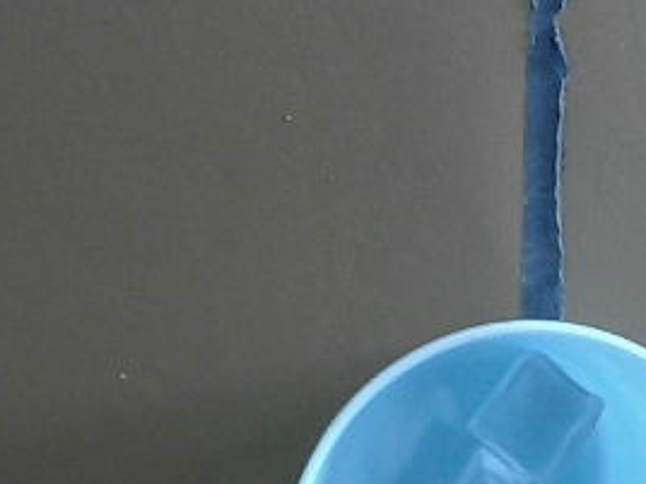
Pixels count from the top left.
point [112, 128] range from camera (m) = 0.26
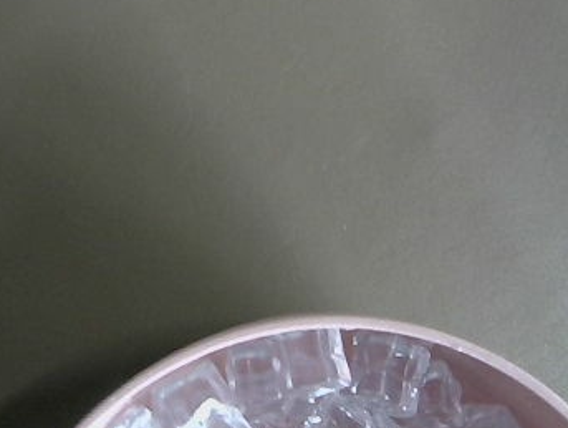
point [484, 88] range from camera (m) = 0.31
